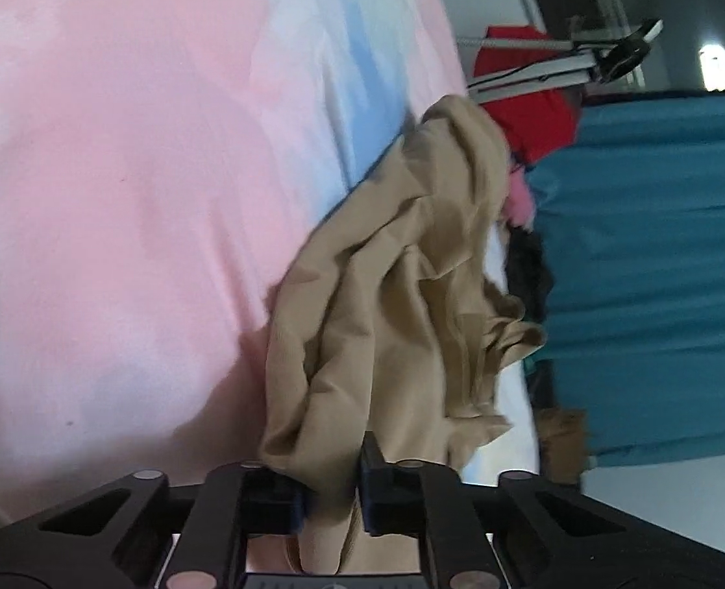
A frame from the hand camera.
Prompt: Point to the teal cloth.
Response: <708, 264>

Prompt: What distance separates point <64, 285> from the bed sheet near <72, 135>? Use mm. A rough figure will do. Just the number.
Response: 37

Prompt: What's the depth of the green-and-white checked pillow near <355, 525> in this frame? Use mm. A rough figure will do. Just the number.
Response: not in this picture

